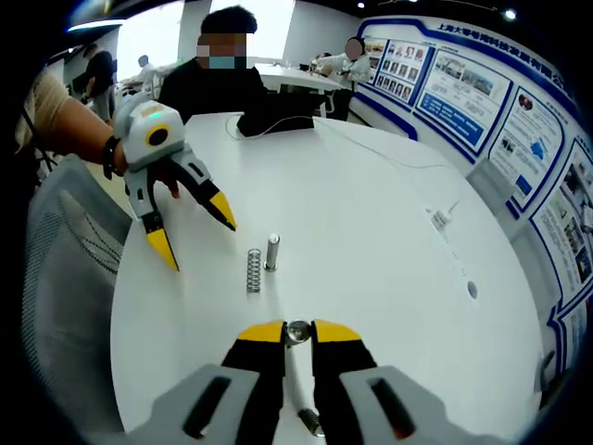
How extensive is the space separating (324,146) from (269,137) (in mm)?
145

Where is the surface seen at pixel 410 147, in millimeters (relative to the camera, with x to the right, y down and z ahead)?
(468, -342, 678)

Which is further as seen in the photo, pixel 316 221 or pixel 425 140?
pixel 425 140

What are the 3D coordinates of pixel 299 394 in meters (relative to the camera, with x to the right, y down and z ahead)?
(0.000, 0.167, 0.145)

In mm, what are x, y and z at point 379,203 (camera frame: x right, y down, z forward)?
(157, -50, 362)

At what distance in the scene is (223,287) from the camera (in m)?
0.205

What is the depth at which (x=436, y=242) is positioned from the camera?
33.0 cm

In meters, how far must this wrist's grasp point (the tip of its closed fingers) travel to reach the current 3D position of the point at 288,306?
0.088

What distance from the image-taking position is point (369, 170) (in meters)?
0.442

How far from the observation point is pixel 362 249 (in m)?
0.280

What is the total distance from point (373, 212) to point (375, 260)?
10.4 cm

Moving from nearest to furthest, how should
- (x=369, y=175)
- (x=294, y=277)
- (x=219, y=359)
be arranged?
(x=219, y=359)
(x=294, y=277)
(x=369, y=175)

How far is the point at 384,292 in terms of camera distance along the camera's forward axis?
0.786ft

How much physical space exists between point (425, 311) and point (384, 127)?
3.308m

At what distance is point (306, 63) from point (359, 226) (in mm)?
3751

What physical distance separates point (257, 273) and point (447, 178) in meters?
0.763

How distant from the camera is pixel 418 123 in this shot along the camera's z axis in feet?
6.603

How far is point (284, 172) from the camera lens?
1.196 ft

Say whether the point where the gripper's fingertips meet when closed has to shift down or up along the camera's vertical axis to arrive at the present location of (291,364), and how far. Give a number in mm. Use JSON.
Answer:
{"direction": "down", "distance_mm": 78}

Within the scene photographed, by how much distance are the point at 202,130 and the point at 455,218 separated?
2.421 ft

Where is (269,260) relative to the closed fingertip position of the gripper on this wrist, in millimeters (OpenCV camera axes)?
(-39, -27, 91)

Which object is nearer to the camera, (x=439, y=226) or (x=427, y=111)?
(x=439, y=226)

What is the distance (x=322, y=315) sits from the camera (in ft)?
0.676

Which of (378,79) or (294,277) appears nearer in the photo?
(294,277)

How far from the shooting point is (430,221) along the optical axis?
0.370 metres

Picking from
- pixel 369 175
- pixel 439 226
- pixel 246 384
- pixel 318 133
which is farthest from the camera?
pixel 318 133

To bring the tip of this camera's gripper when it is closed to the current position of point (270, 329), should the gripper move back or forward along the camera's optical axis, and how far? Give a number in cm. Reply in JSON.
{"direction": "back", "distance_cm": 3.9}
